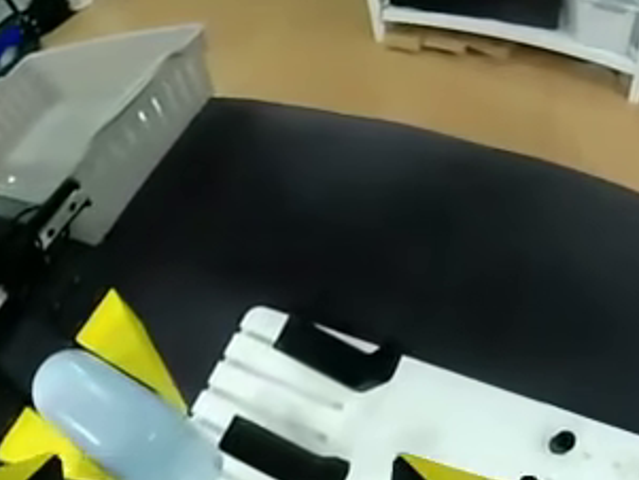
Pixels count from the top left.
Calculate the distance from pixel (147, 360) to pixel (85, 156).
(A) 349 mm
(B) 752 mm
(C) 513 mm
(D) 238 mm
D
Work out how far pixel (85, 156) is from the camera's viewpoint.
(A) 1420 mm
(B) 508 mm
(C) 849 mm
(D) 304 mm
D
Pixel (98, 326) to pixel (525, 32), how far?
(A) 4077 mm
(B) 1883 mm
B
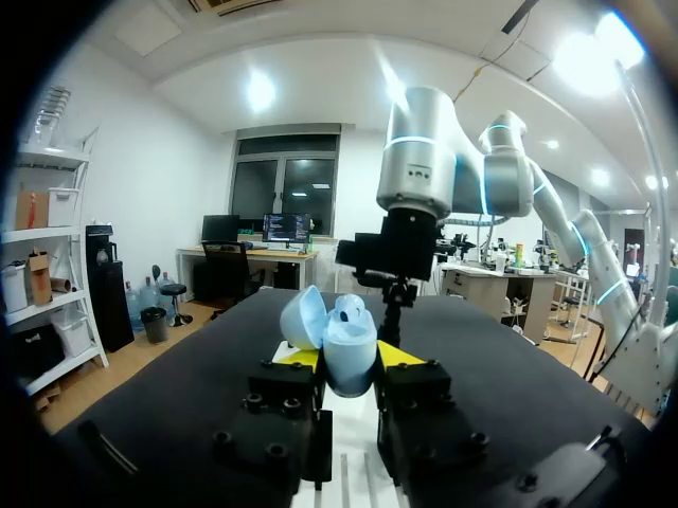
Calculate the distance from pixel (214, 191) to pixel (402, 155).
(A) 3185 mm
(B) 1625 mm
A
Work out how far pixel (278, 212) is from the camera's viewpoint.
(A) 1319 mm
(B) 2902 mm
B
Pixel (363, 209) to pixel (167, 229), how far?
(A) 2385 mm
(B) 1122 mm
A
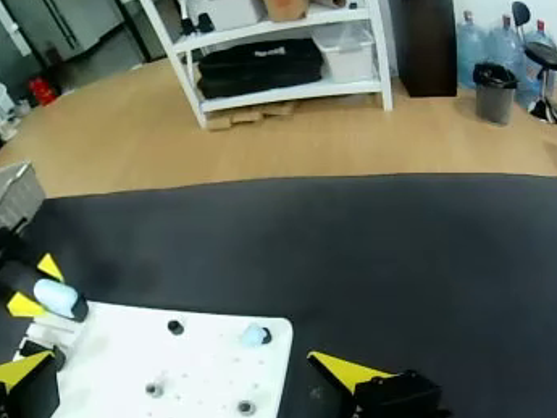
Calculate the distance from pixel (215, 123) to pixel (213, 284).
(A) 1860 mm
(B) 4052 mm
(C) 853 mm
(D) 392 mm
A
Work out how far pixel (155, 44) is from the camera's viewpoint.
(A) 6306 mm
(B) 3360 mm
B
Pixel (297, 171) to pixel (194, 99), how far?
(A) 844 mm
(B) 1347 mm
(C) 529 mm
A
